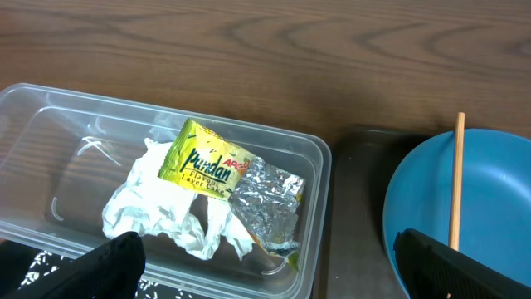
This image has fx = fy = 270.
1. Which one's nearer to the gripper jaws — the yellow-green snack packet at 205,165 or the plate at 494,237?
The yellow-green snack packet
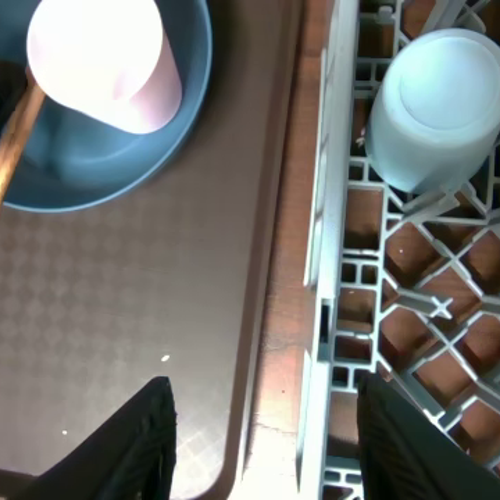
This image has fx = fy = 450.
2. Which one's nearer to the gripper jaws — the light-blue bowl at 88,160 or the pale-pink cup at 100,56?
The pale-pink cup
